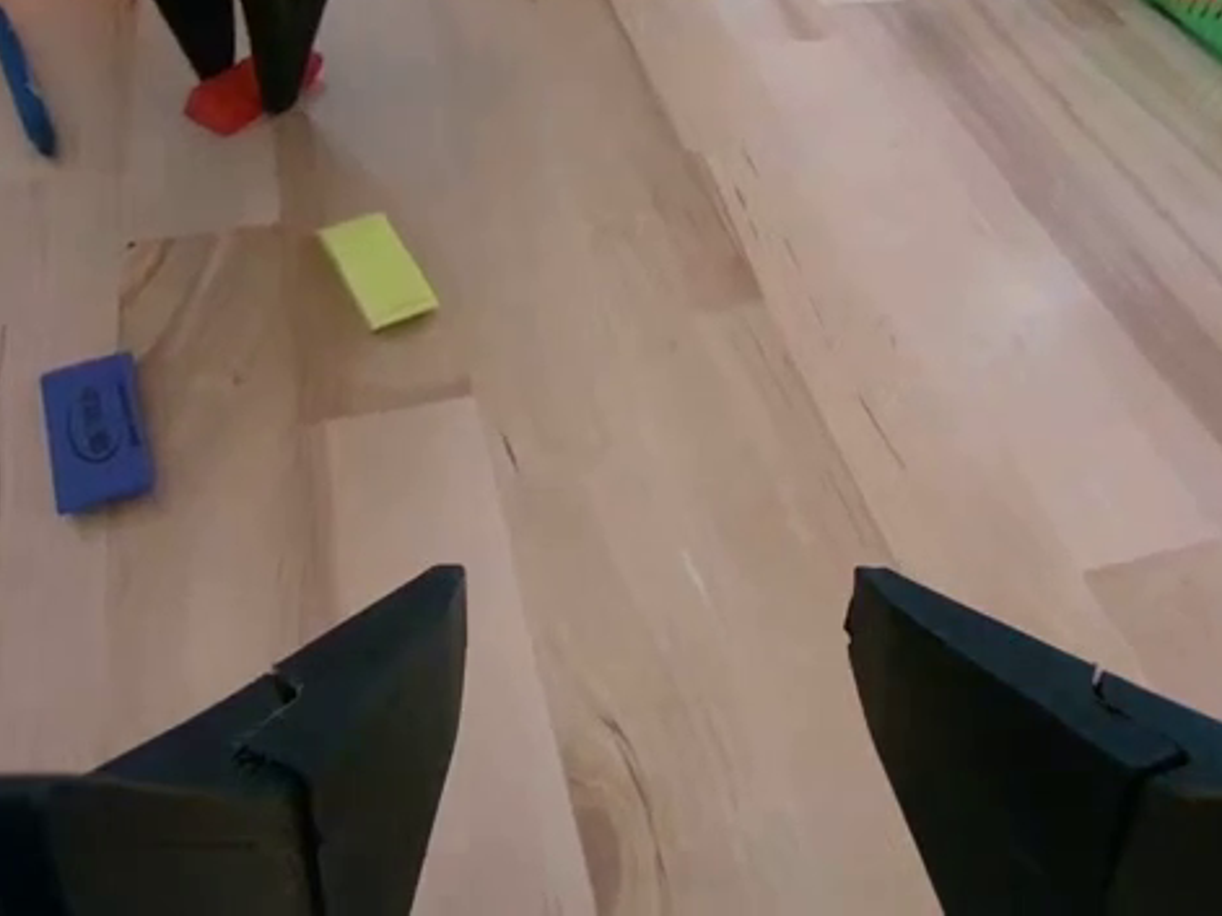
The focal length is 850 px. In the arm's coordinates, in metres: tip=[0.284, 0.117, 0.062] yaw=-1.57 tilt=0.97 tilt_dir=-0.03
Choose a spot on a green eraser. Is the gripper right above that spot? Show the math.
Green eraser: at (382, 278)
Spot straight below the gripper: (618, 769)
Offset right in the image ≈ -0.067 m
Offset up in the image ≈ 0.137 m
Image right, in the arm's axes = (cos(yaw), sin(yaw)) = (cos(-1.57), sin(-1.57)) = (0.001, -1.000)
Image up, in the arm's axes = (-sin(yaw), cos(yaw)) = (1.000, 0.001)
Move = offset right · image right + offset up · image up = -0.067 · (0.001, -1.000) + 0.137 · (1.000, 0.001) = (0.137, 0.067) m
New position = tip + move = (0.284, 0.117) + (0.137, 0.067) = (0.421, 0.184) m
Length of the move = √(0.137² + 0.067²) = 0.153 m
Lined up (within 0.02 m)? 0.153 ≥ 0.02, so no
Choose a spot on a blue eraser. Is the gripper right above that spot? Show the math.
Blue eraser: at (89, 393)
Spot straight below the gripper: (618, 769)
Offset right in the image ≈ -0.134 m
Offset up in the image ≈ 0.087 m
Image right, in the arm's axes = (cos(yaw), sin(yaw)) = (cos(-1.57), sin(-1.57)) = (0.001, -1.000)
Image up, in the arm's axes = (-sin(yaw), cos(yaw)) = (1.000, 0.001)
Move = offset right · image right + offset up · image up = -0.134 · (0.001, -1.000) + 0.087 · (1.000, 0.001) = (0.087, 0.134) m
New position = tip + move = (0.284, 0.117) + (0.087, 0.134) = (0.371, 0.251) m
Length of the move = √(0.087² + 0.134²) = 0.160 m
Lined up (within 0.02 m)? 0.160 ≥ 0.02, so no
